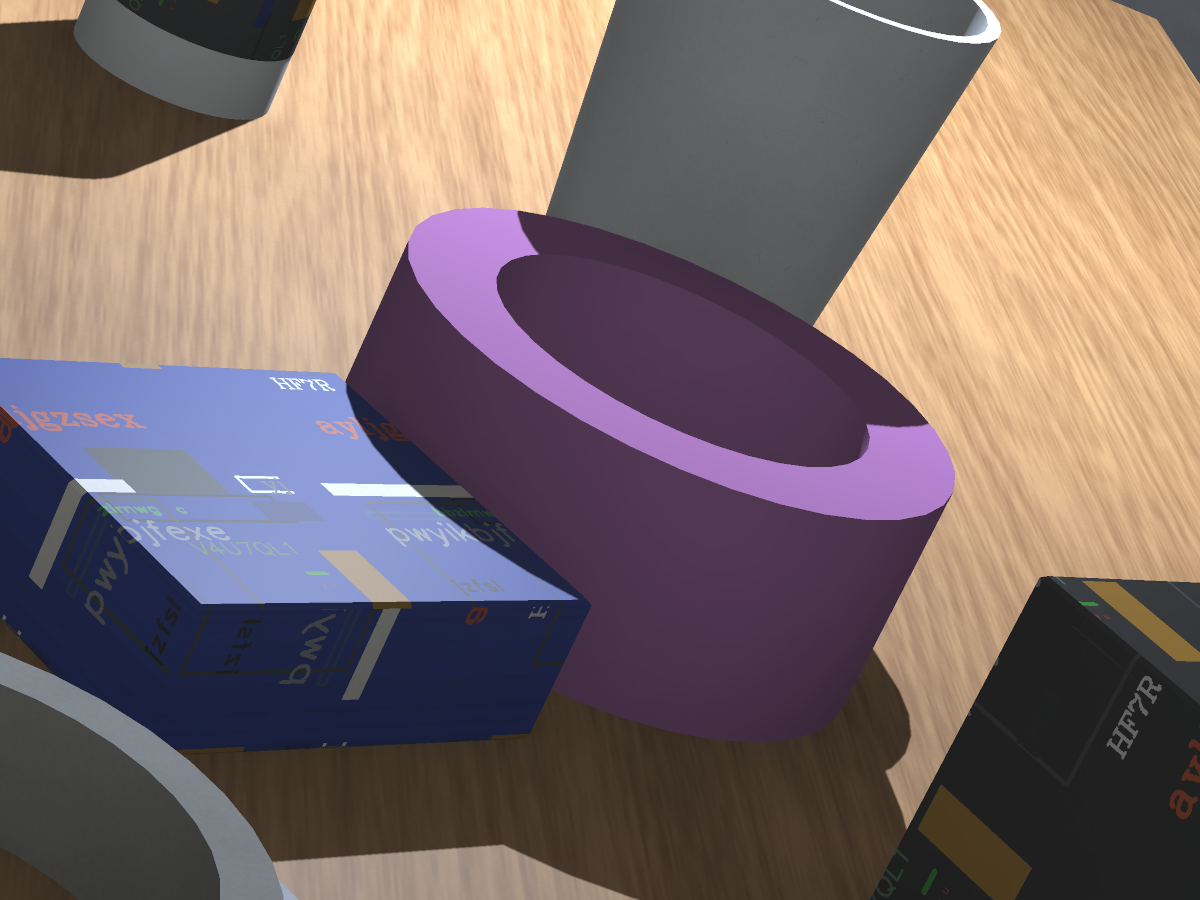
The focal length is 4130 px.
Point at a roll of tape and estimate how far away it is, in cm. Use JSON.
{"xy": [644, 504], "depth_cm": 71.7}
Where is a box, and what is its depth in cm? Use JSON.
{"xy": [263, 563], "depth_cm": 65.6}
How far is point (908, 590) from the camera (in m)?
0.848
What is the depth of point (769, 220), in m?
0.832
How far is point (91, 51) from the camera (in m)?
0.926
